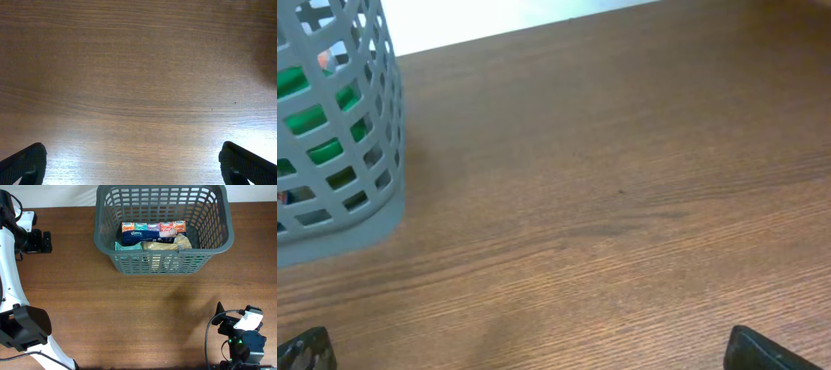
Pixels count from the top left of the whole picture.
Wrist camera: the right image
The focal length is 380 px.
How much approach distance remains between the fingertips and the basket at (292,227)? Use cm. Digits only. 16.2
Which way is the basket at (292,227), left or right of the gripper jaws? left
